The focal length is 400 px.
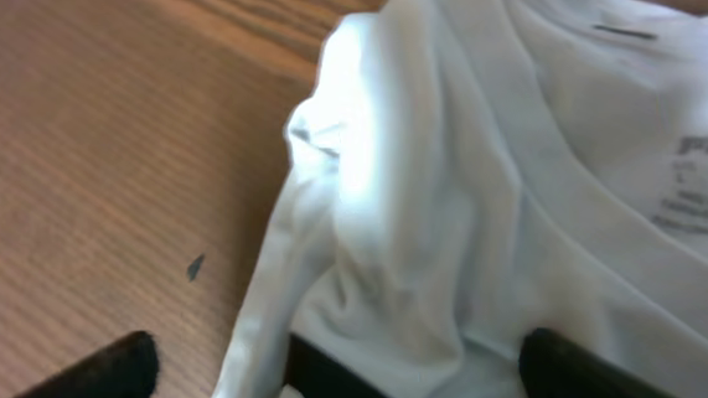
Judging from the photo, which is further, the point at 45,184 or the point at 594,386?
the point at 45,184

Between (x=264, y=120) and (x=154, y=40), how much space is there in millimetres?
55

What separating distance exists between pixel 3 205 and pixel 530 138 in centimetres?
17.9

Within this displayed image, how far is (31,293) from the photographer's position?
13.2cm

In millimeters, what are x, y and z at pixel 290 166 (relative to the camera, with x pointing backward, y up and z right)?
(-134, 11, -21)

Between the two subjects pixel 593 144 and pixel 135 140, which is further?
pixel 135 140

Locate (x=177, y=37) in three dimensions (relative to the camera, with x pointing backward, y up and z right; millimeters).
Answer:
(-148, 60, -65)

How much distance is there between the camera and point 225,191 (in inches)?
5.30

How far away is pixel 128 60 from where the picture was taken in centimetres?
14.7

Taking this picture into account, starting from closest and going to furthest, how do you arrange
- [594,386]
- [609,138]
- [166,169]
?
[594,386] < [609,138] < [166,169]

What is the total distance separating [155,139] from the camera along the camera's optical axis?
140 millimetres

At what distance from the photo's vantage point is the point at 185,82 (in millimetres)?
144

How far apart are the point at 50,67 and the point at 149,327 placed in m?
0.11

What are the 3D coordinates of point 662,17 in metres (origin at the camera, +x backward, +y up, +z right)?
(-0.127, 0.056, 0.095)

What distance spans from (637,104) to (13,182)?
20.6cm

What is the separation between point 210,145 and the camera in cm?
13.8

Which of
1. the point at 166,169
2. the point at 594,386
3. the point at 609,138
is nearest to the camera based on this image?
the point at 594,386

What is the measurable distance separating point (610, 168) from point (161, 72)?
150mm

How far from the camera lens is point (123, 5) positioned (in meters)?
0.15

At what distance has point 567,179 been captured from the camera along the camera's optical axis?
0.11 meters

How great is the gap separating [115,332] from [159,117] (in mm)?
75

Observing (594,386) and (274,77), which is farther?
(274,77)

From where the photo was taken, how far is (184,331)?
12.6 cm
